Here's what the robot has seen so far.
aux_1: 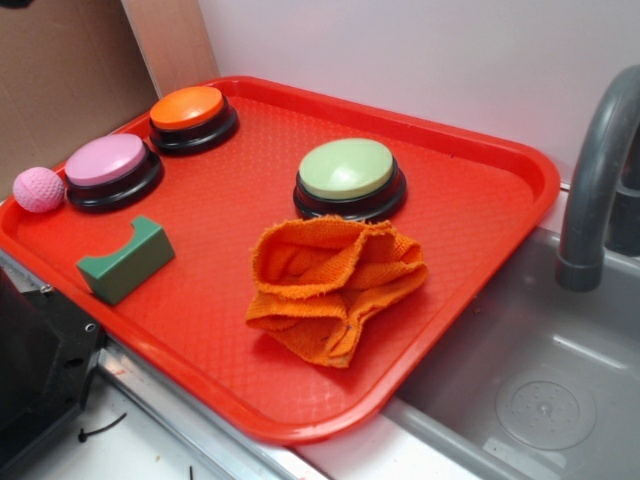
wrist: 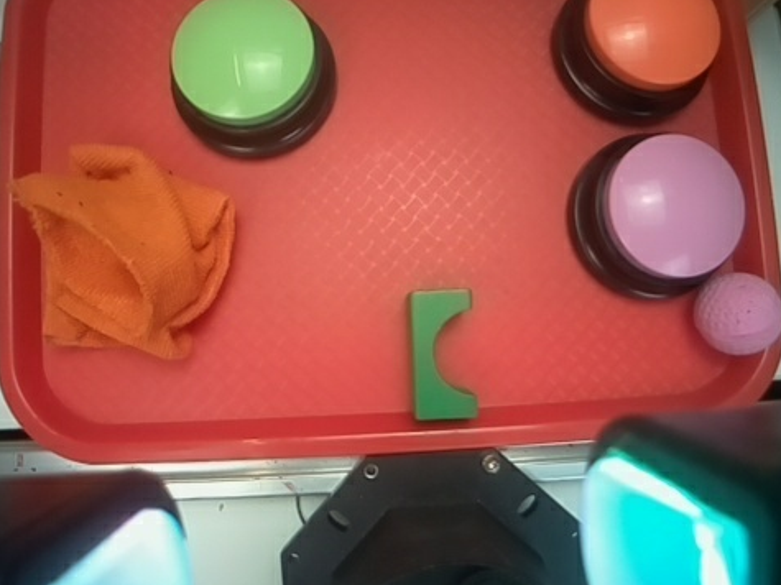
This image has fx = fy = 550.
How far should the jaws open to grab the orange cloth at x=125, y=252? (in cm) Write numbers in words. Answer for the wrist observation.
nine centimetres

